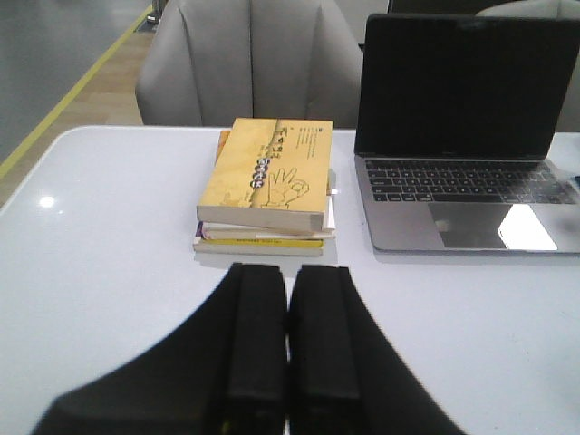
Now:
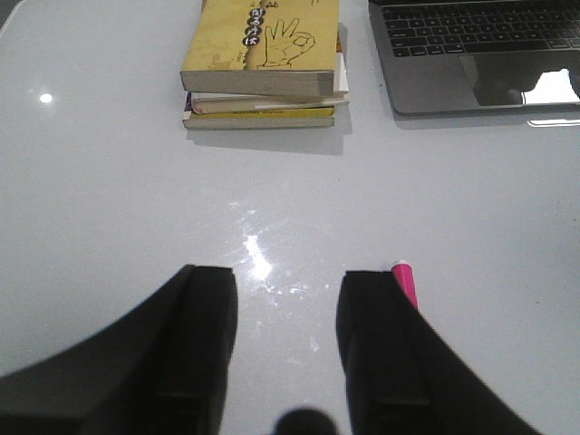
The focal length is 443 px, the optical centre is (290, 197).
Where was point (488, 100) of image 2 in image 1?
[452, 242]
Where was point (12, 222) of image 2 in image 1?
[33, 328]
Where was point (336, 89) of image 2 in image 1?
[325, 226]
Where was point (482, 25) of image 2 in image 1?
[448, 179]
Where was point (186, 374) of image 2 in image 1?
on the gripper
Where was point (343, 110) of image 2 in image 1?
[330, 242]
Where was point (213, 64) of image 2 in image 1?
[224, 201]
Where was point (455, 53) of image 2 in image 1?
[425, 201]
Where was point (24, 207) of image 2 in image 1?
[46, 315]
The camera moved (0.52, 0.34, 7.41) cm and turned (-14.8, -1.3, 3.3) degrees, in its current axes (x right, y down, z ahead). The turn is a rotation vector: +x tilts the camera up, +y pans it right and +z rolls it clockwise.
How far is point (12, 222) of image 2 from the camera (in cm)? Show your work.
Same point in image 1: (33, 328)
Lens distortion: small
With the camera's turn undone = (33, 328) rotated by (14.8, 1.3, -3.3) degrees = (62, 222)
Parallax in x = 62 − 12 = 50 px
Pixels from centre = 62 − 290 = -228 px
Depth = (focal length × move right − pixels from centre × move ahead) ÷ parallax = (443 × 0.52 − (-228) × 7.41) ÷ 50 = (230.36 − (-1689.48)) ÷ 50 = 1919.84 ÷ 50 = 38.4 cm
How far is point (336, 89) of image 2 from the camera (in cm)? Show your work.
Same point in image 1: (325, 226)
Lens distortion: small
With the camera's turn undone = (325, 226) rotated by (14.8, 1.3, -3.3) degrees = (334, 108)
Parallax in y = 108 − 89 = 19 px
Pixels from centre = 108 − 197 = -89 px
Depth = (focal length × move down − pixels from centre × move ahead) ÷ parallax = (443 × 0.34 − (-89) × 7.41) ÷ 19 = (150.62 − (-659.49)) ÷ 19 = 810.11 ÷ 19 = 42.6 cm
